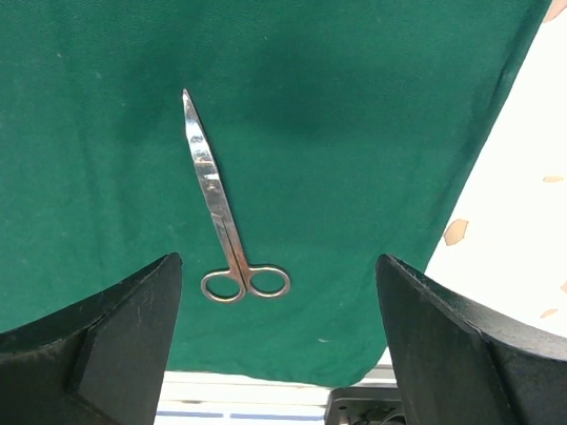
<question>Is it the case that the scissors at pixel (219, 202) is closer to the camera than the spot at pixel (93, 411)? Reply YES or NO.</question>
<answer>NO</answer>
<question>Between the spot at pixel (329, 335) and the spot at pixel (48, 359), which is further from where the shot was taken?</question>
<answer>the spot at pixel (329, 335)</answer>
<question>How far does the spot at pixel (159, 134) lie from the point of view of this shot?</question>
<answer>0.187 m</answer>
